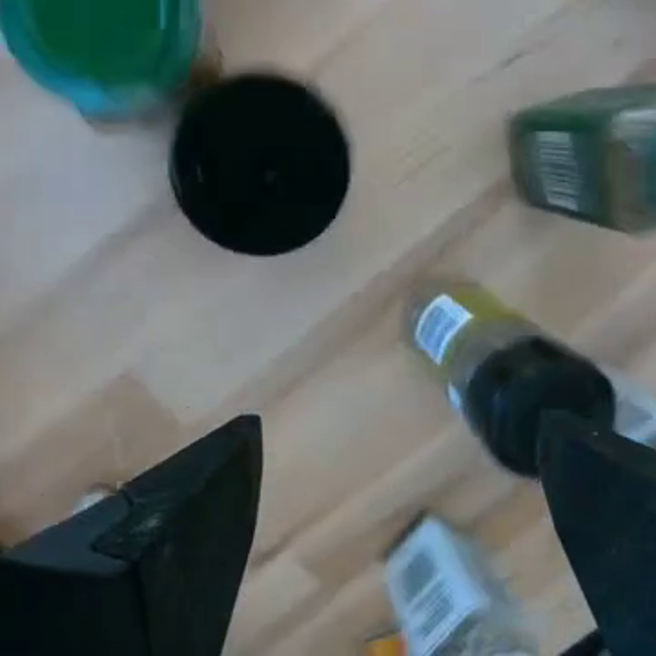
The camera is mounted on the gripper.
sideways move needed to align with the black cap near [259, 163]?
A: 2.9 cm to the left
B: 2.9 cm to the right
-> A
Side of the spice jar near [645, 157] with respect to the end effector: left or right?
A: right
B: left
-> A
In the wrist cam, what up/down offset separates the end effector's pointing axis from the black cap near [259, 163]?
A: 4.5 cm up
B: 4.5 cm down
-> A
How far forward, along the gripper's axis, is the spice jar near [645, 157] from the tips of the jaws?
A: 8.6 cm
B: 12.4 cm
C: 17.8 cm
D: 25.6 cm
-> A
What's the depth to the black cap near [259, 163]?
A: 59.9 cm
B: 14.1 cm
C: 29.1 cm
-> B
